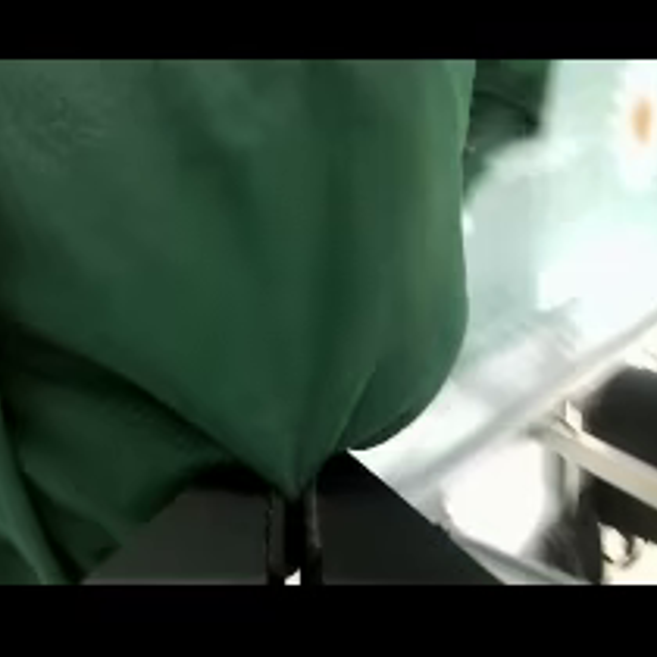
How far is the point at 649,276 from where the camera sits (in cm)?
72.6

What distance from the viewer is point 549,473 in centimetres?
58.9

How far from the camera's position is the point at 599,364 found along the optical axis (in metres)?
0.640

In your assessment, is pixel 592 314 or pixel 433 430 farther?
pixel 592 314

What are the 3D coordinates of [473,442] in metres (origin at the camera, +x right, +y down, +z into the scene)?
(0.102, 0.080, 0.529)

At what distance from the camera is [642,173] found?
0.683m

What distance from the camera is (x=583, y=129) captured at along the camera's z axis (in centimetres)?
59.4

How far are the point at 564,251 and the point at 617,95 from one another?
0.475 feet

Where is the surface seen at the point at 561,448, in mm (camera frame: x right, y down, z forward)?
(170, 88, 556)

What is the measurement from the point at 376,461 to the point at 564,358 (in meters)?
0.236

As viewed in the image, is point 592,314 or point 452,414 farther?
point 592,314

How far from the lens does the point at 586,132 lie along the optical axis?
59.8cm

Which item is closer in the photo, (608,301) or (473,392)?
(473,392)

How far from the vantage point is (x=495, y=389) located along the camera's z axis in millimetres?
551

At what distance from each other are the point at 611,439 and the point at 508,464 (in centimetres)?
10.5

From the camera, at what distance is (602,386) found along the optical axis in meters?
0.631

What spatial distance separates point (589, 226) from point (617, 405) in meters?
0.146

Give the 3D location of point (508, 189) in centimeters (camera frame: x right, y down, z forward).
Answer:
(12.5, -9.7, 52.6)

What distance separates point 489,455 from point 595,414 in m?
0.139

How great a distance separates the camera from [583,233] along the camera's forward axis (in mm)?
617

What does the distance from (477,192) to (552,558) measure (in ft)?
1.024
